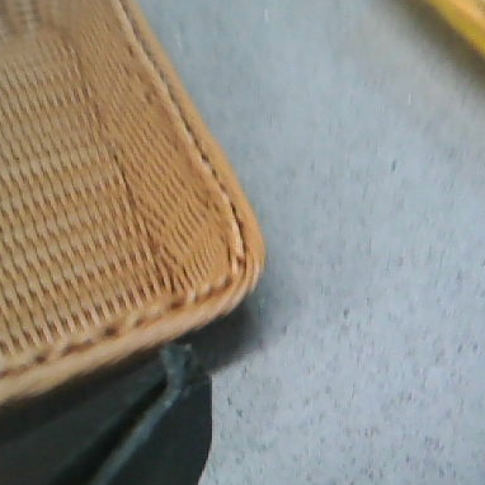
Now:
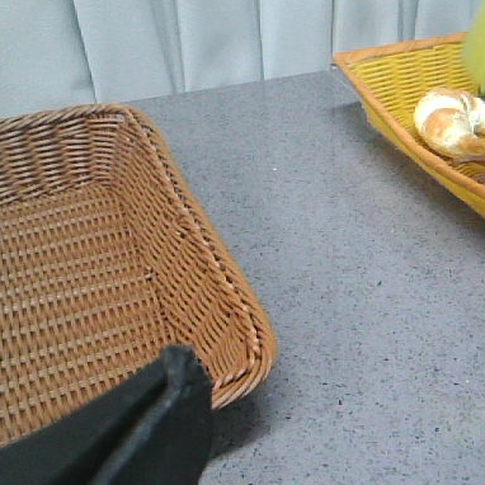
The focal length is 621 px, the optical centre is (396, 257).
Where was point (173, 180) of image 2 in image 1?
[134, 25]
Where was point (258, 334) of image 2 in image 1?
[241, 233]
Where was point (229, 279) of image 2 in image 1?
[205, 158]
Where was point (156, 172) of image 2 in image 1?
[114, 13]
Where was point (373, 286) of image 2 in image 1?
[386, 169]
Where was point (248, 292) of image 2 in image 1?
[229, 176]
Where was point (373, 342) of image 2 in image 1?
[386, 239]
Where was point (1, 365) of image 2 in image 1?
out of view
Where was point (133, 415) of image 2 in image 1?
on the gripper
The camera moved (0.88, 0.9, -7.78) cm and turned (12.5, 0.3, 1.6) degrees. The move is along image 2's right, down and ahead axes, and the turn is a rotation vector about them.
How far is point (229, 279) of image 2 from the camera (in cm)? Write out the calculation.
Match in image 1: (205, 158)
Lens distortion: small
With the camera's turn undone = (205, 158) rotated by (-12.5, -0.3, -1.6) degrees = (203, 300)
Shift in x = 203 - 229 = -26 px
Pixels from centre = 203 - 396 = -193 px
Depth = (focal length × move right - pixels from centre × move ahead) / shift = (621 × 0.88 - (-193) × (-7.78)) / (-26) = (546.48 - 1501.54) / (-26) = -955.06 / (-26) = 36.7 cm
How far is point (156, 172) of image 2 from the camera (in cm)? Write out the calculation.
Match in image 1: (114, 13)
Lens distortion: small
With the camera's turn undone = (114, 13) rotated by (-12.5, -0.3, -1.6) degrees = (122, 166)
Shift in x = 122 - 156 = -34 px
Pixels from centre = 122 - 396 = -274 px
Depth = (focal length × move right - pixels from centre × move ahead) / shift = (621 × 0.88 - (-274) × (-7.78)) / (-34) = (546.48 - 2131.72) / (-34) = -1585.24 / (-34) = 46.6 cm
